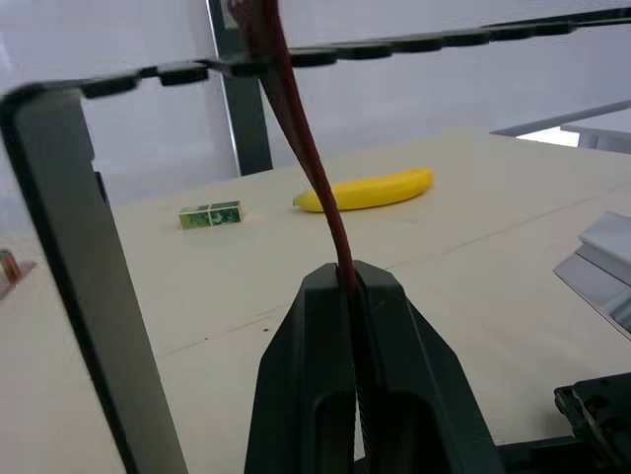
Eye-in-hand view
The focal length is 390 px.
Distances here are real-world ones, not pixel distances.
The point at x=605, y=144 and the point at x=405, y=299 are 43 inches apart.
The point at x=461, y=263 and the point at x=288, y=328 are 12 inches apart.
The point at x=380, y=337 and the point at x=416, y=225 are 15 inches apart.
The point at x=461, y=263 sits 14 inches from the camera.
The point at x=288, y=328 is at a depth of 3 inches.
